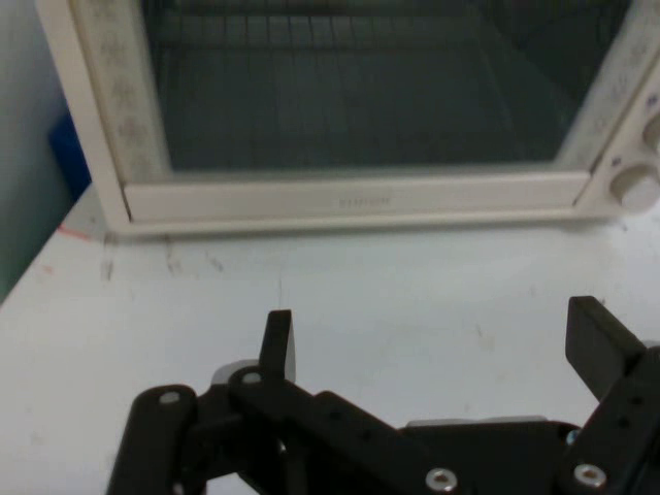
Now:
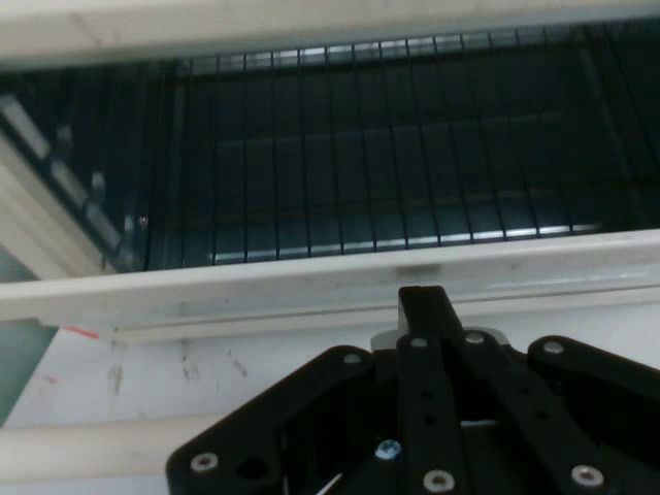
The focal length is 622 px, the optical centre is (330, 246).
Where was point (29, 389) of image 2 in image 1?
[27, 275]
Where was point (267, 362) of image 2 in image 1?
[239, 259]
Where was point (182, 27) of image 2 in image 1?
out of view
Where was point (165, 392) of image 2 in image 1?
[152, 278]
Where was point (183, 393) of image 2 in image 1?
[167, 278]
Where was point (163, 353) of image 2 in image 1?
[149, 251]
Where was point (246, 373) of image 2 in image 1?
[222, 269]
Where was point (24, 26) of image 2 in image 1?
out of view
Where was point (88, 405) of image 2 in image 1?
[83, 286]
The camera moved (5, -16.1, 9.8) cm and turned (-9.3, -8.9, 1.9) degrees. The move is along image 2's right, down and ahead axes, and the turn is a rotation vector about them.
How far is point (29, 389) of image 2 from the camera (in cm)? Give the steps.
Same point in image 1: (27, 275)
Lens distortion: small
With the camera's turn undone = (27, 275) rotated by (9.3, 8.9, -1.9) degrees = (138, 183)
Disparity in y = 183 - 389 = -206 px
Pixels from centre = 183 - 246 = -63 px
Depth = (focal length × move down - pixels from centre × move ahead) / disparity = (622 × (-16.1) - (-63) × 9.8) / (-206) = (-10014.2 - (-617.4)) / (-206) = -9396.8 / (-206) = 45.6 cm
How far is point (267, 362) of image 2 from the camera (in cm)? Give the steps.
Same point in image 1: (239, 259)
Lens distortion: small
With the camera's turn undone = (239, 259) rotated by (9.3, 8.9, -1.9) degrees = (335, 159)
Disparity in y = 159 - 362 = -203 px
Pixels from centre = 159 - 246 = -87 px
Depth = (focal length × move down - pixels from centre × move ahead) / disparity = (622 × (-16.1) - (-87) × 9.8) / (-203) = (-10014.2 - (-852.6)) / (-203) = -9161.6 / (-203) = 45.1 cm
